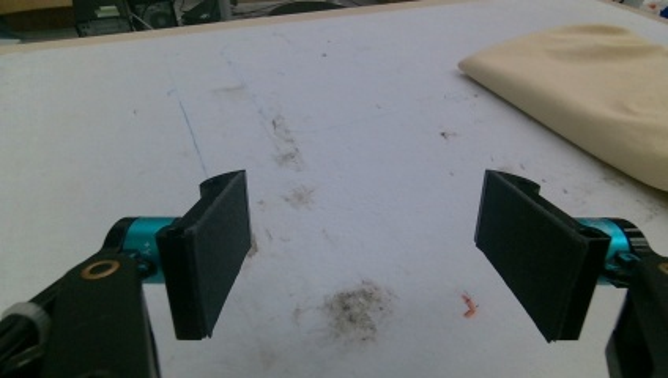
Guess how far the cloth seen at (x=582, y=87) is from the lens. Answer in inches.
Estimated at 10.9 in.
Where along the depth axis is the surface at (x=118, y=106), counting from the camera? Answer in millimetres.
About 258 mm.
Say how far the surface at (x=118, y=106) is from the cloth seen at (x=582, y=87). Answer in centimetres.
Estimated: 36.8 cm.
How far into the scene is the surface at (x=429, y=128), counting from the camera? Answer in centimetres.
26.4 cm from the camera.
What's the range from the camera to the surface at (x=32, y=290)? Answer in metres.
It's about 0.153 m away.
